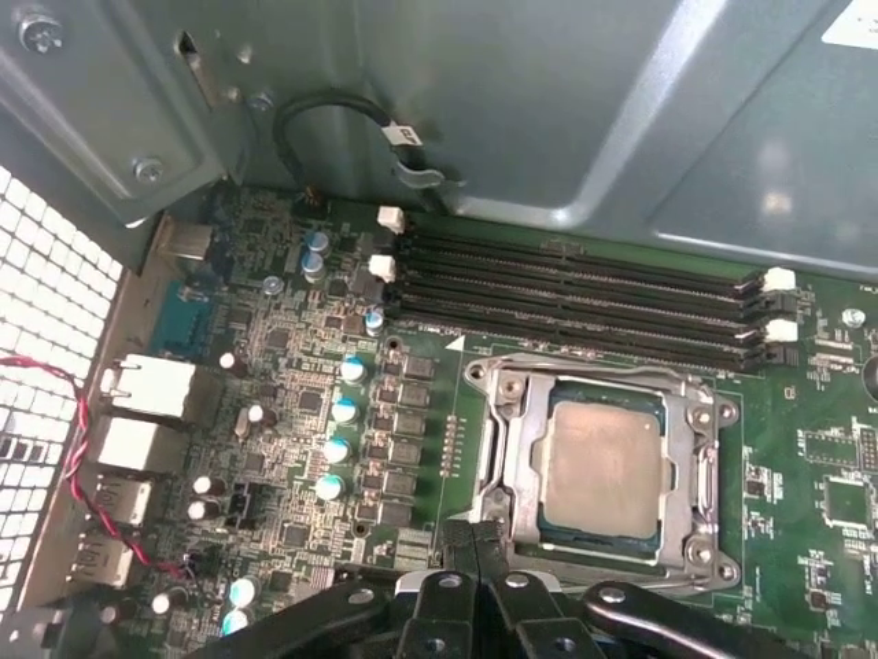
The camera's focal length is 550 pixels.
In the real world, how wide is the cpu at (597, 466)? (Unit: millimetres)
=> 42
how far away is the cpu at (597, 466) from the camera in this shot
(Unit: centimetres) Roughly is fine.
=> 19
